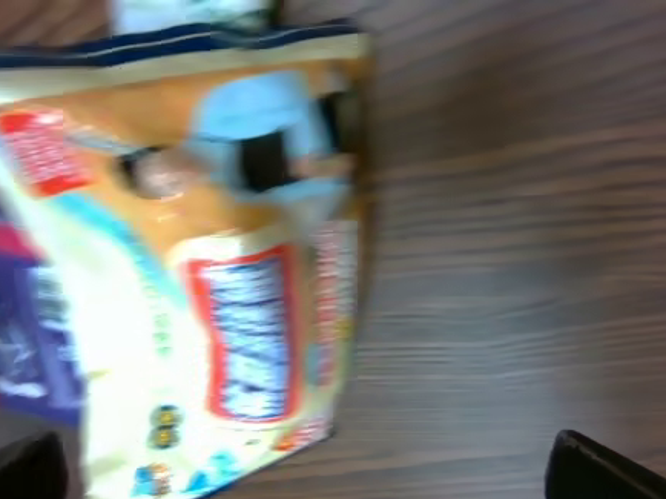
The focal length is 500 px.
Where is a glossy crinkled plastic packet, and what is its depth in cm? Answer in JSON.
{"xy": [160, 145], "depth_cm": 14.6}
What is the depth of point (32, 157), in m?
0.14
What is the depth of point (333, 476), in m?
0.31
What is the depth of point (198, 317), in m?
0.18
